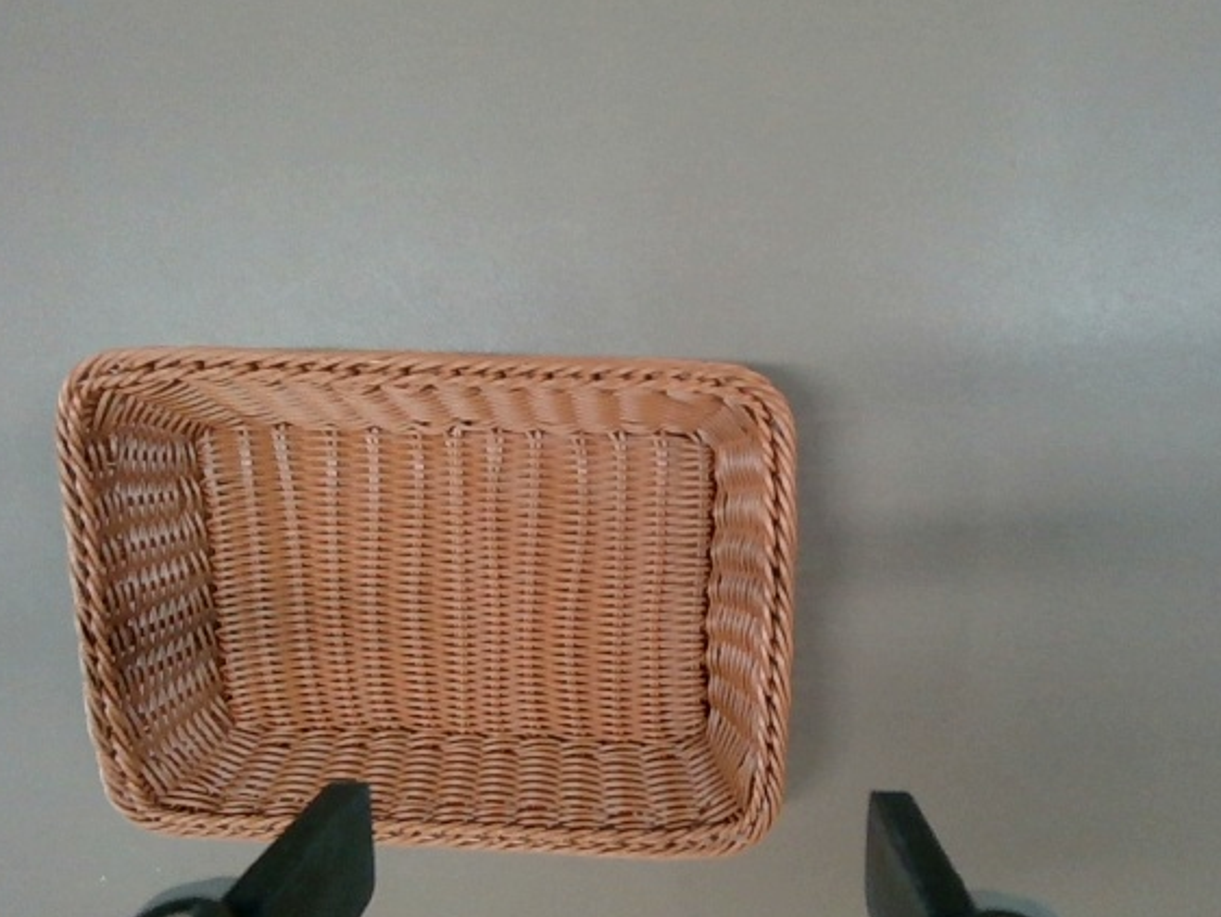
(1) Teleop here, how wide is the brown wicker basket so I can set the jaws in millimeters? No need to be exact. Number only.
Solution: 243
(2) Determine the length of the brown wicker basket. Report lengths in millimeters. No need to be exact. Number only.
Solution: 344
